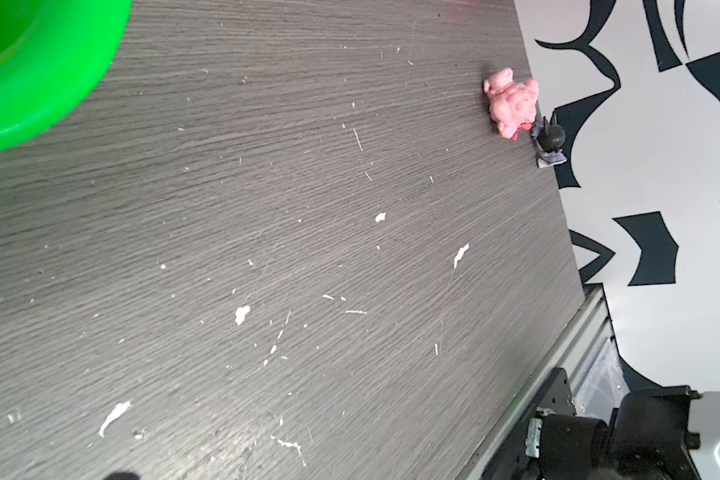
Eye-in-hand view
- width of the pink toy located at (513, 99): 5 cm.
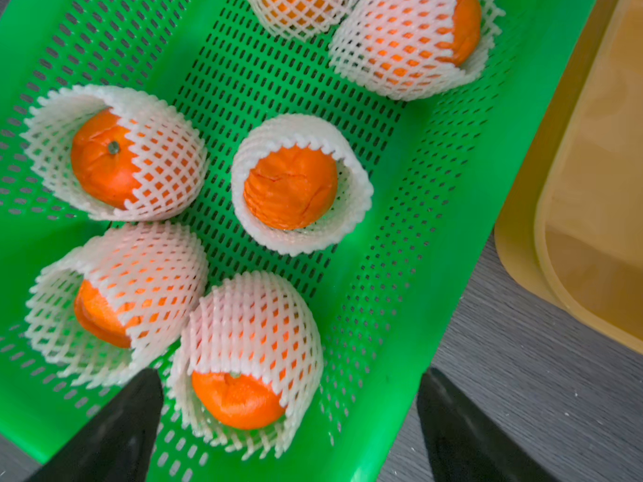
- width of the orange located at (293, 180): 5 cm.
